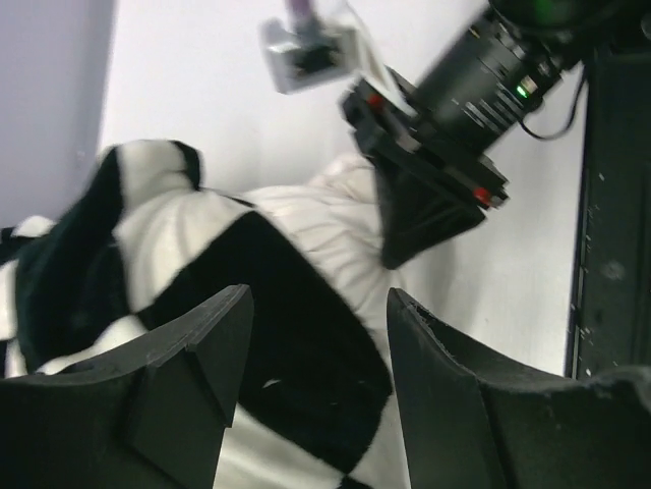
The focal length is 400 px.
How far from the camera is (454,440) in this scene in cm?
6.7

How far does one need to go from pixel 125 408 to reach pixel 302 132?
0.479 m

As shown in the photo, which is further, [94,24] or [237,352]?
[94,24]

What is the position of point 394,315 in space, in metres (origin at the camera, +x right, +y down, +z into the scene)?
(0.021, 0.022, 0.131)

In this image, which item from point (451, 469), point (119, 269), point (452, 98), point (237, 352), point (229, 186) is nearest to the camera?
point (451, 469)

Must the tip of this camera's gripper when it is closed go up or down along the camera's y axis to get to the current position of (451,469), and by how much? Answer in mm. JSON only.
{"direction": "down", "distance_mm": 25}

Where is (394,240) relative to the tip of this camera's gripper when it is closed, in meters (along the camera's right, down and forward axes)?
(0.049, -0.021, 0.126)

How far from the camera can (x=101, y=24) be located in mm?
685

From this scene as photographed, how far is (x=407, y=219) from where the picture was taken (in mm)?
261

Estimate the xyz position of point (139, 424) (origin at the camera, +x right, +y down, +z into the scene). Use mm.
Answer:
(-32, 29, 66)

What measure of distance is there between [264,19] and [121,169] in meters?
0.366

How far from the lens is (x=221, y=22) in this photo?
580 mm

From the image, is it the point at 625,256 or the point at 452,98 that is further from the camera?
the point at 625,256

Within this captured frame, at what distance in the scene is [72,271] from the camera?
281mm

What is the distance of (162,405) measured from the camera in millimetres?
74

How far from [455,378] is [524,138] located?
1.310 feet

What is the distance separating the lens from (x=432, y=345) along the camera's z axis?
0.087 meters

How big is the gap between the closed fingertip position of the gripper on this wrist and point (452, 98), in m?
0.129

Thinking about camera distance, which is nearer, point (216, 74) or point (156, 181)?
point (156, 181)

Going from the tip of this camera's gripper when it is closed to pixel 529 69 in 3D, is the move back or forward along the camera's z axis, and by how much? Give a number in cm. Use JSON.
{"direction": "forward", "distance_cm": 4.2}

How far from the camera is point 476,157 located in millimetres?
218

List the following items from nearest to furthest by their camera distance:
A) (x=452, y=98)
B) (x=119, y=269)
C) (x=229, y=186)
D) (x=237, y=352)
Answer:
1. (x=237, y=352)
2. (x=452, y=98)
3. (x=119, y=269)
4. (x=229, y=186)

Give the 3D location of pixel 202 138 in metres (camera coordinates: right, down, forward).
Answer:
(-0.186, -0.160, 0.580)

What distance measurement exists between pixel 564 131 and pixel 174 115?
524 millimetres

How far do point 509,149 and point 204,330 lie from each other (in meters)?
0.394

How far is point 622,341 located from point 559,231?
0.112m

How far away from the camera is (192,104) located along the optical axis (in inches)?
23.30
